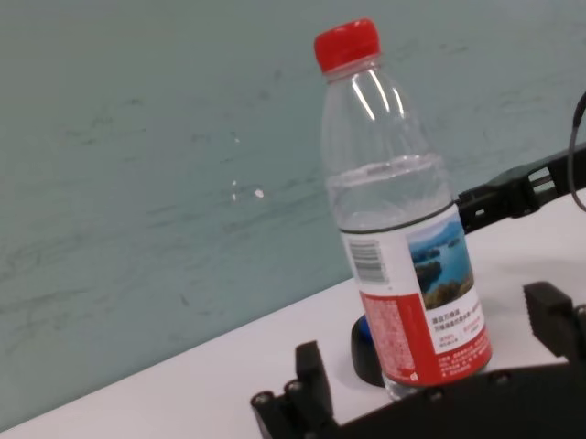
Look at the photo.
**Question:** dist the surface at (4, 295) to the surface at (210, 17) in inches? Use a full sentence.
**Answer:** The distance of the surface at (4, 295) from the surface at (210, 17) is about 12.3 inches.

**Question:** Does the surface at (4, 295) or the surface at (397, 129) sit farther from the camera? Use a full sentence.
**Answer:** Between the surface at (4, 295) and the surface at (397, 129), the more distant from the lens is the surface at (4, 295).

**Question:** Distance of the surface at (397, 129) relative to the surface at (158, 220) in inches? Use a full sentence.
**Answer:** The surface at (158, 220) and the surface at (397, 129) are 12.3 inches apart.

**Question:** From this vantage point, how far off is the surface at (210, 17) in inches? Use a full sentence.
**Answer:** In this image, the depth of the surface at (210, 17) is roughly 20.7 inches.

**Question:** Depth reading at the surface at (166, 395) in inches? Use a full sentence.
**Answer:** The surface at (166, 395) appears at a camera distance of 18.3 inches.

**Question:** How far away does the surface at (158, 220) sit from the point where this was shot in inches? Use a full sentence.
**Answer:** In camera coordinates, the surface at (158, 220) has a depth of 20.8 inches.

